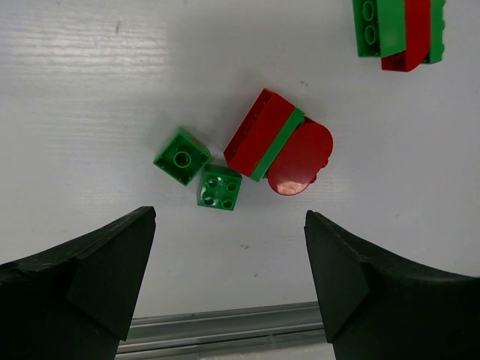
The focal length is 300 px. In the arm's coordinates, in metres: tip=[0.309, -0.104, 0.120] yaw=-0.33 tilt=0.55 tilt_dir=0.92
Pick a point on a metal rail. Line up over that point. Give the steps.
Metal rail: at (226, 326)
Going straight down, the gripper lands at: (209, 156)
Offset right in the image ~ 0.013 m
Offset up in the image ~ -0.208 m
Image right, in the arm's axes = (cos(yaw), sin(yaw)) = (cos(-0.33), sin(-0.33)) = (0.946, -0.324)
Image up, in the arm's axes = (-sin(yaw), cos(yaw)) = (0.324, 0.946)
Move = offset right * image right + offset up * image up = 0.013 * (0.946, -0.324) + (-0.208) * (0.324, 0.946) = (-0.055, -0.201) m
Target = tip + move = (0.309, -0.104) + (-0.055, -0.201) = (0.254, -0.305) m
Length of the move = sqrt((-0.055)**2 + (-0.201)**2) = 0.208 m
Already lined up (within 0.02 m)? 0.208 >= 0.02, so no
